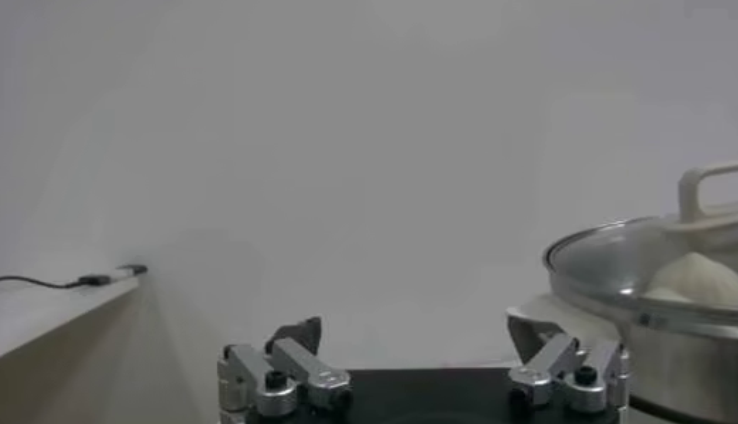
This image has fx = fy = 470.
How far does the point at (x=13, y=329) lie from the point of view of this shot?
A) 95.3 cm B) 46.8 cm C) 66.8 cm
B
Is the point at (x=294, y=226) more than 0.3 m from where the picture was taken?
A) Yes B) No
A
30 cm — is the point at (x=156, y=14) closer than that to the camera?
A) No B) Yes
A
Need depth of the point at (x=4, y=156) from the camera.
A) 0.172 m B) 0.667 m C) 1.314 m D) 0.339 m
B
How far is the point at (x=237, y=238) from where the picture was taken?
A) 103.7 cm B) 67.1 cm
B
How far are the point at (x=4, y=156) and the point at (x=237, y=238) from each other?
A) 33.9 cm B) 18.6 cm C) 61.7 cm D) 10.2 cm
A
